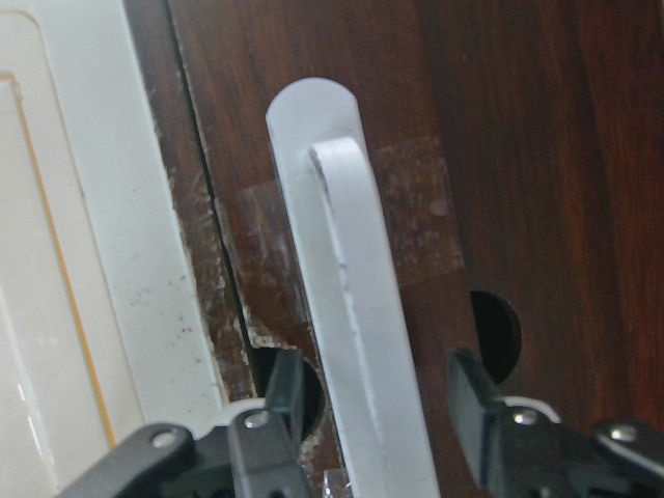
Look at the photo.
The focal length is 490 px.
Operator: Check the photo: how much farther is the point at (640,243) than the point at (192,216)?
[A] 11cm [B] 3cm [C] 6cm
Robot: B
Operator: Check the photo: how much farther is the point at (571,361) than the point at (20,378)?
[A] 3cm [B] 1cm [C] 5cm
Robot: A
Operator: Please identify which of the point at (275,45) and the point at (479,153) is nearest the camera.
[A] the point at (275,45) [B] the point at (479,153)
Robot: A
